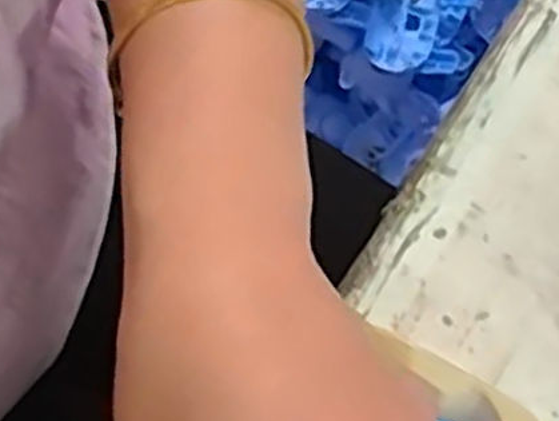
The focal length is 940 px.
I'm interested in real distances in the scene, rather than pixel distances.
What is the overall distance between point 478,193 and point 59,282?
187mm

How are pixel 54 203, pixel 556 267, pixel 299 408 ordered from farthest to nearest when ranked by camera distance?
1. pixel 54 203
2. pixel 556 267
3. pixel 299 408

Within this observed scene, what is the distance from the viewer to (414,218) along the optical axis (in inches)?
13.86

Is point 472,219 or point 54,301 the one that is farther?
point 54,301

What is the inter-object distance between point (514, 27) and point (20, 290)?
0.744 ft

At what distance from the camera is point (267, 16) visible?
26.8cm

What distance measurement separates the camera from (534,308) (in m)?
0.343

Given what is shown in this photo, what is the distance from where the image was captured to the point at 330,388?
215 millimetres

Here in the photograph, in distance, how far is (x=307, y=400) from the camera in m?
0.211

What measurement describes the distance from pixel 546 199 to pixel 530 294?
3.7 centimetres

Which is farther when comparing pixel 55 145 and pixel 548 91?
pixel 55 145

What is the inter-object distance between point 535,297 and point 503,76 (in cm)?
8.7

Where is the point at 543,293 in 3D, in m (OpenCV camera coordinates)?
(0.098, 0.031, 0.344)

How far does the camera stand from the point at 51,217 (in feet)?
1.325

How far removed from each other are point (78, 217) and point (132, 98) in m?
0.178

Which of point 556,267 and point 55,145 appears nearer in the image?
point 556,267

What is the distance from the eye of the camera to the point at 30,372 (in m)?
0.428

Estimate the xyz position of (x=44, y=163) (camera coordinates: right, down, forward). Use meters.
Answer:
(-0.098, -0.020, 0.404)

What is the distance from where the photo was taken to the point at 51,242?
1.325 ft

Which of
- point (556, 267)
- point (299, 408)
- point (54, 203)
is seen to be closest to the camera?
point (299, 408)

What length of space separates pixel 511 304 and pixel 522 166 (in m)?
0.054

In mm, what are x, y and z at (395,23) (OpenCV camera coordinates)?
(111, -179, 895)

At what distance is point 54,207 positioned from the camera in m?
0.405
